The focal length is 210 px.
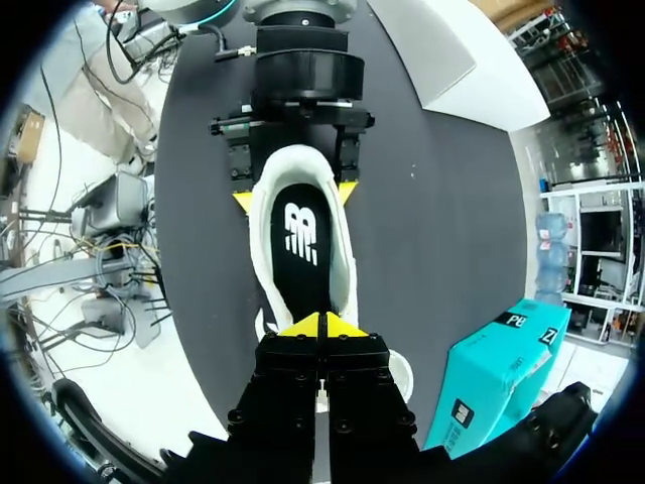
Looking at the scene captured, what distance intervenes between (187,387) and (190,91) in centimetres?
151.8

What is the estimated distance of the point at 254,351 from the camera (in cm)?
23.5

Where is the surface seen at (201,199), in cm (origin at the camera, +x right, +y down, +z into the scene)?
(-14.7, -4.6, 22.3)

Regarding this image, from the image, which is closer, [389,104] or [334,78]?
[334,78]

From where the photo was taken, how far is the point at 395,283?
267 mm

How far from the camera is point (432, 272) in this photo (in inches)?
10.96

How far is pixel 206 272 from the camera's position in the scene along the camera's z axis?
22.5 cm

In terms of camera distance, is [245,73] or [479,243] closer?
[245,73]

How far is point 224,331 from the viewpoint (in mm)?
228

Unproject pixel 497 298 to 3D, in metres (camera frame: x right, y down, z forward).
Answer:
(0.351, 0.124, 0.314)

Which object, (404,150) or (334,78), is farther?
(404,150)

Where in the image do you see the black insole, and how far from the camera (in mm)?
(301,242), 204 mm

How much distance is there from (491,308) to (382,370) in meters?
0.401

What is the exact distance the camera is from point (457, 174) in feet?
0.941

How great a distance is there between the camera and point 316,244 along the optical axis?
205 millimetres

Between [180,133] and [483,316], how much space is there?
584mm

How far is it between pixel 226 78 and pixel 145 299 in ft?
3.184

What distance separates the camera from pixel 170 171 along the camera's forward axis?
214mm
